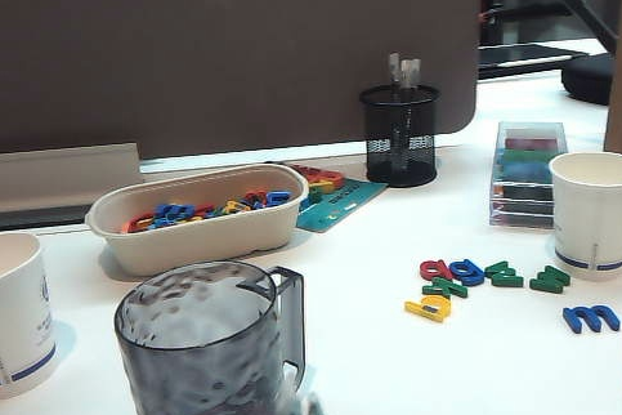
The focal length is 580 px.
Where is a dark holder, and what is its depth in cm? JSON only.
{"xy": [398, 112], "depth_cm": 63.3}
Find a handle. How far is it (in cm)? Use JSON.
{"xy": [290, 290], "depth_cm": 32.6}
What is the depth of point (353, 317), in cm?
42.9
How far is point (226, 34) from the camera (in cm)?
67.3
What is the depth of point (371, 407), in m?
0.34
